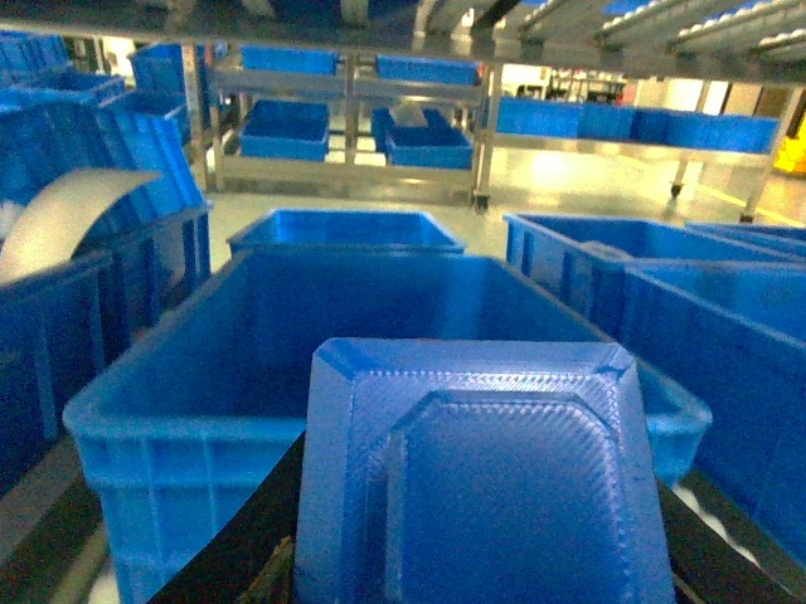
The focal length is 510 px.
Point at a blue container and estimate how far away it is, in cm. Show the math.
Location: (448, 449)
Endpoints: (302, 471), (650, 471)
Size in pixels = 650 - 302 = 348 px
Actual size ≈ 4.4 cm
Distance from the camera = focal length * actual size / size in pixels = 510 * 4.4 / 348 = 6.4 cm
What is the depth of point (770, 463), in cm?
41.3
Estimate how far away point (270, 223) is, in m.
0.941
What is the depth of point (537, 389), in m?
0.065
